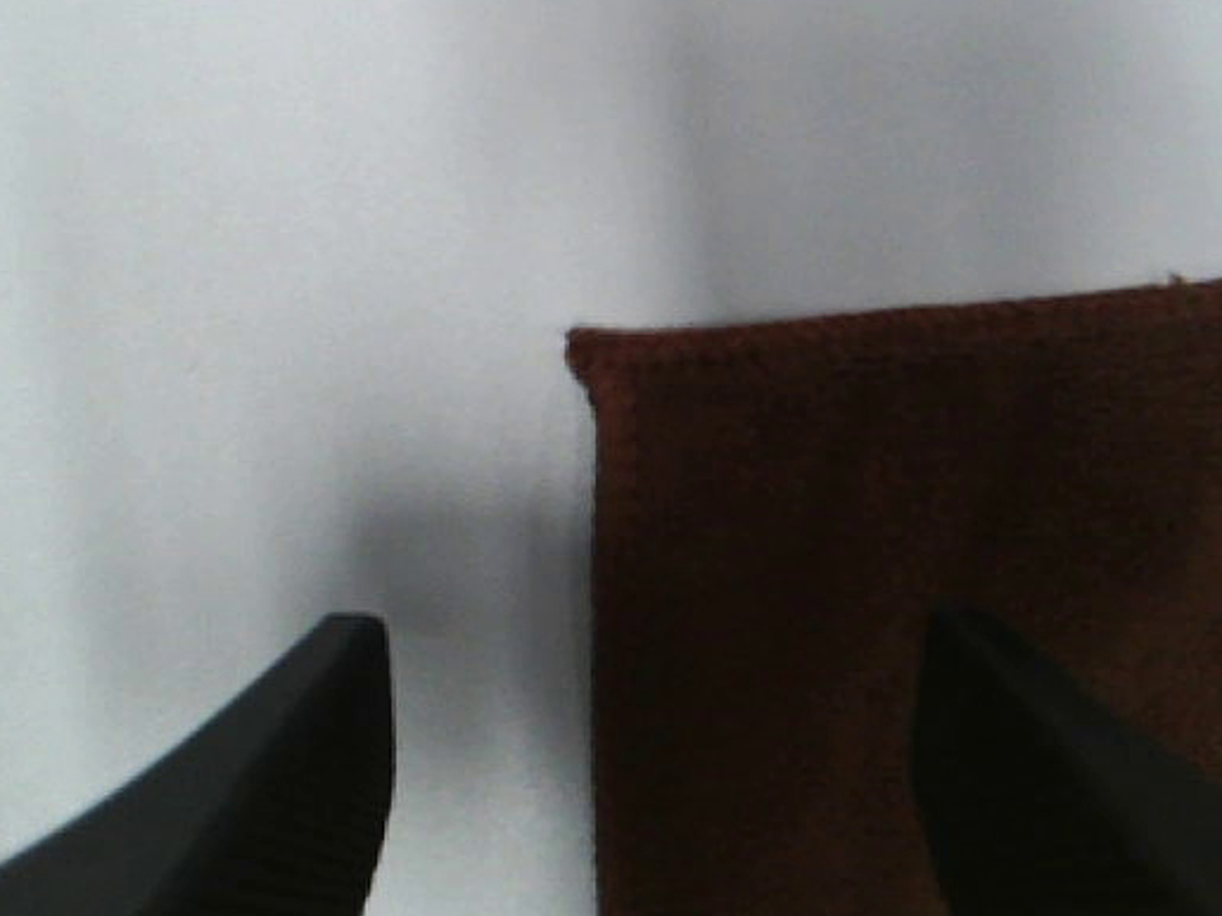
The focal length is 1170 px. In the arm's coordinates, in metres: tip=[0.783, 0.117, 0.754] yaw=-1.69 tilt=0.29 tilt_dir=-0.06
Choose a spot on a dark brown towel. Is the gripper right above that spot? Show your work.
Dark brown towel: pixel (1159, 475)
Where the gripper would land: (649, 636)
Error right in the image ≈ 0.061 m
Error up in the image ≈ 0.020 m
Image right, in the arm's axes = (cos(yaw), sin(yaw)) = (cos(-1.69), sin(-1.69)) = (-0.119, -0.993)
Image up, in the arm's axes = (-sin(yaw), cos(yaw)) = (0.993, -0.119)
Move = error right × image right + error up × image up = 0.061 × (-0.119, -0.993) + 0.020 × (0.993, -0.119) = (0.013, -0.063) m
Target = tip + move = (0.783, 0.117) + (0.013, -0.063) = (0.796, 0.054) m
Length of the move = √(0.013² + (-0.063)²) = 0.064 m
Lined up (within 0.02 m)? 0.064 ≥ 0.02, so no
